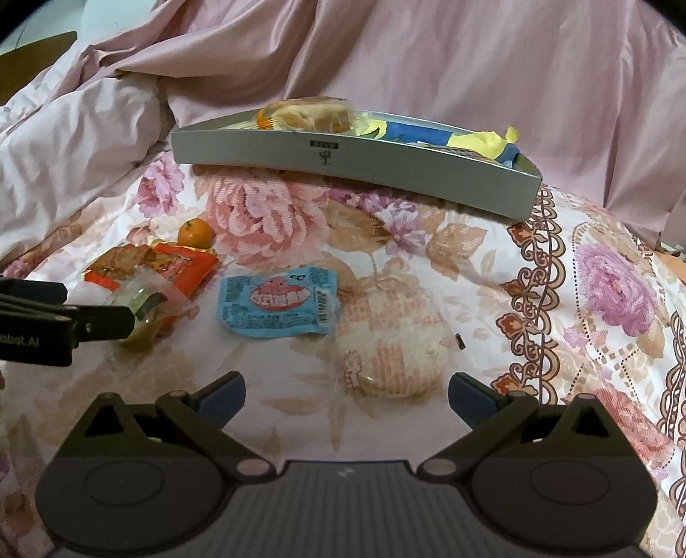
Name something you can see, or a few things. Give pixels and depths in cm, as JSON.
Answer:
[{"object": "pale pastry", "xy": [392, 344], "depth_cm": 18.8}]

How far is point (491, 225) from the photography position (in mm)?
223

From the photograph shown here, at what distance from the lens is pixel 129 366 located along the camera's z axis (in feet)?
0.597

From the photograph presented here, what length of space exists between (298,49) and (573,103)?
46.3cm

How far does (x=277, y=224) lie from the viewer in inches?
11.21

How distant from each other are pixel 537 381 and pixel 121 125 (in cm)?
56.2

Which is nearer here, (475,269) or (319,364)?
(319,364)

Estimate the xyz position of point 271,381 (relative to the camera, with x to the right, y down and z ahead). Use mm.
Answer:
(-47, 51, 188)

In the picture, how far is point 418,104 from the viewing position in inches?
17.69

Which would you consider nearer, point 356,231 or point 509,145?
point 356,231

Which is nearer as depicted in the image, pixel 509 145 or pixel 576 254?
pixel 576 254

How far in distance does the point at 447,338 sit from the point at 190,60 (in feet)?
1.554

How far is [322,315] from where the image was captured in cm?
21.9

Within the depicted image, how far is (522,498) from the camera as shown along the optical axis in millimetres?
41

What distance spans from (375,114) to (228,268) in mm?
324

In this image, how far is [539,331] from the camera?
8.03 inches

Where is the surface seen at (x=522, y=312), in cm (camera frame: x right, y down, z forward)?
(13.4, 1.0, 21.7)

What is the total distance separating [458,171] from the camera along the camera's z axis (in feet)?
0.660
